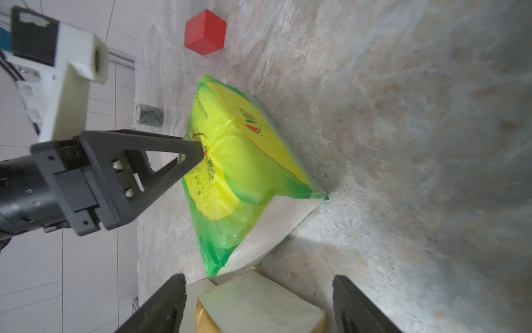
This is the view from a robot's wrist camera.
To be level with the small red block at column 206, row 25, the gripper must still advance 0.218 metres.
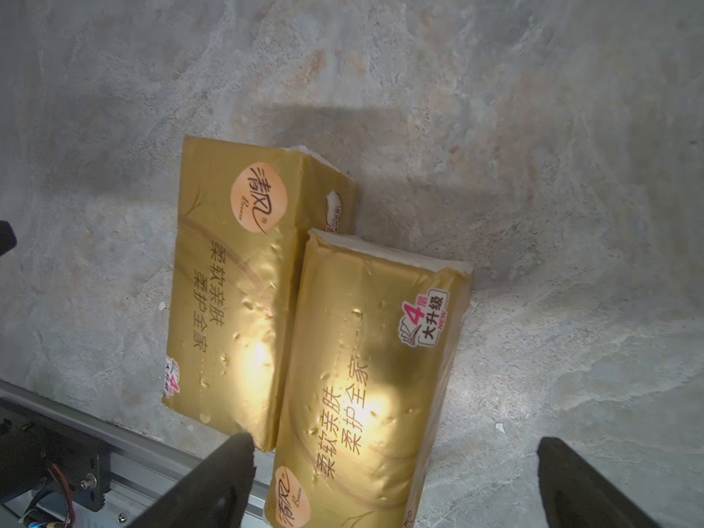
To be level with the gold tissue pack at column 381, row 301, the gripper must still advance 0.050 metres.
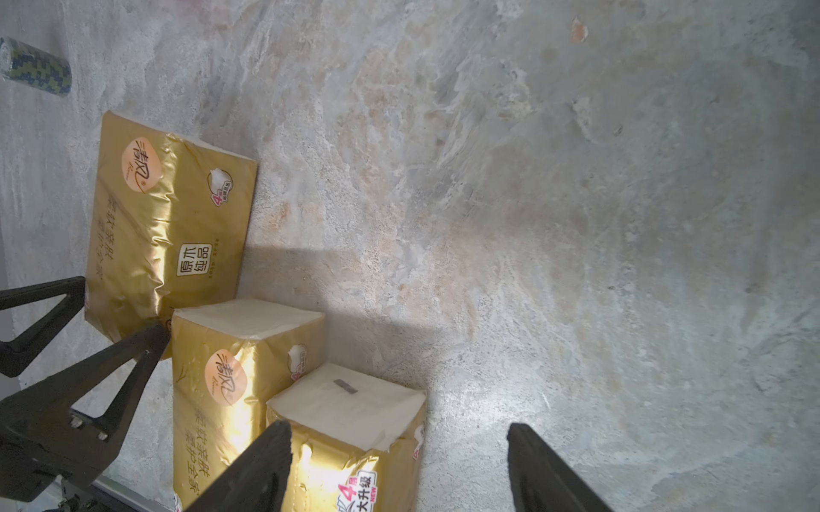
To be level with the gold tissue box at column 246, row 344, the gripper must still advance 0.069 metres.
